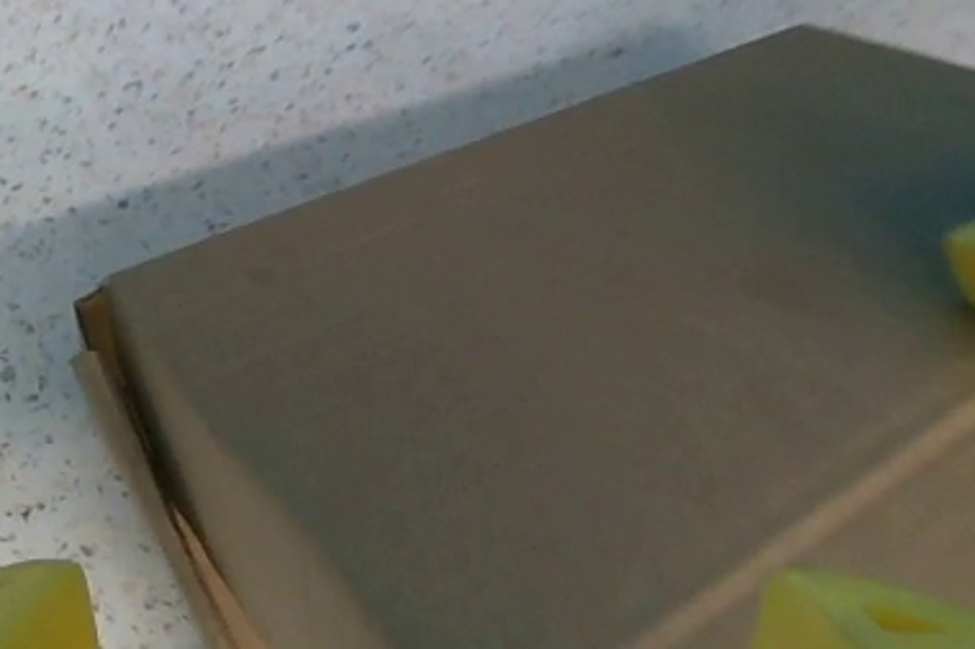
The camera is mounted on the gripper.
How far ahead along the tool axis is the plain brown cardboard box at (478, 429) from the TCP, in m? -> 0.084 metres
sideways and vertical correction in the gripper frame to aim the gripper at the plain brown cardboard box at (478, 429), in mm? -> 10 millimetres right, then 42 millimetres down
